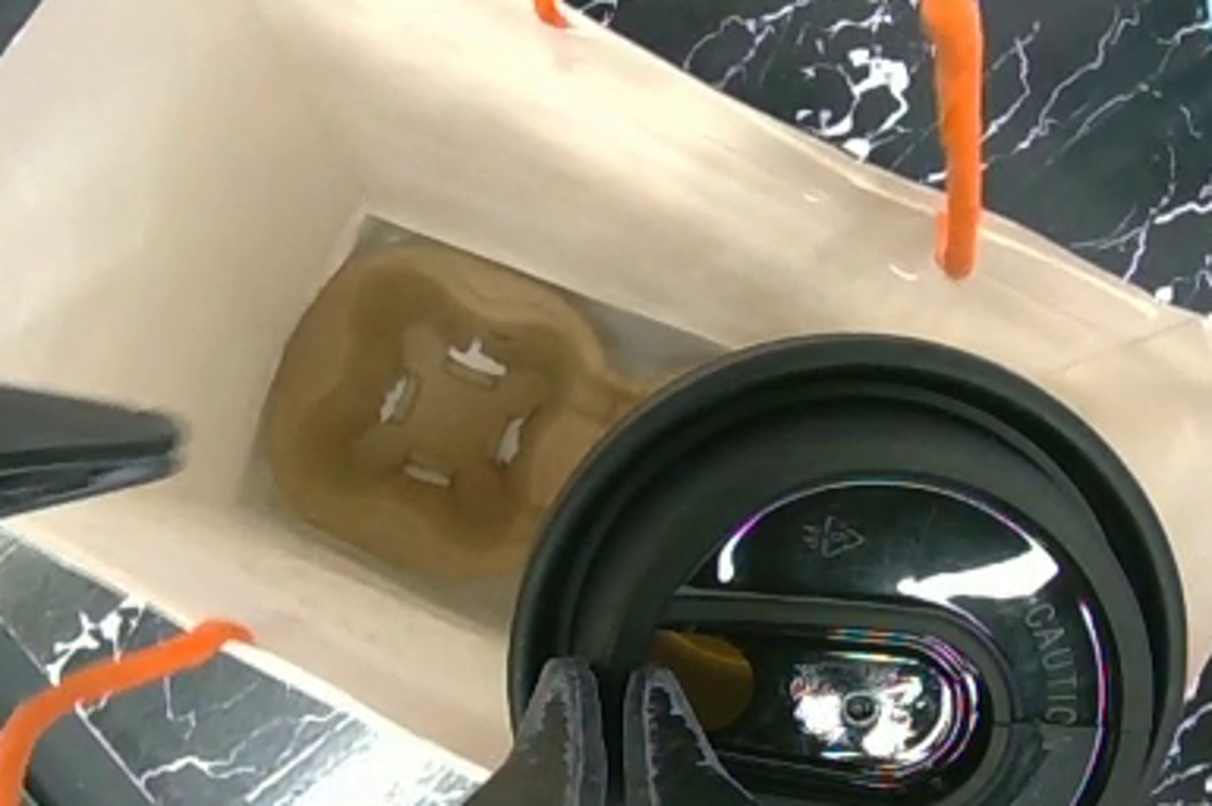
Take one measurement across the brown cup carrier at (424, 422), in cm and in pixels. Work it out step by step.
Physical size ≈ 11.0 cm
Endpoints: (342, 539), (528, 277)
Size in the image = √((528 - 342)² + (539 - 277)²) = 321 px
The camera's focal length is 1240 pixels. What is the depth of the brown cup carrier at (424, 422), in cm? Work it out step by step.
Distance from the camera = focal length × physical size / size in the image = 1240 × 11.0 / 321 = 42.5 cm
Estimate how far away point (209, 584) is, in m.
0.23
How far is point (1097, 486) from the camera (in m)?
0.15
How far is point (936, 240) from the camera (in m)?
0.21
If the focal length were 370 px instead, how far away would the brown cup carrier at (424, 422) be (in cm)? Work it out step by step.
Distance from the camera = focal length × physical size / size in the image = 370 × 11.0 / 321 = 12.7 cm
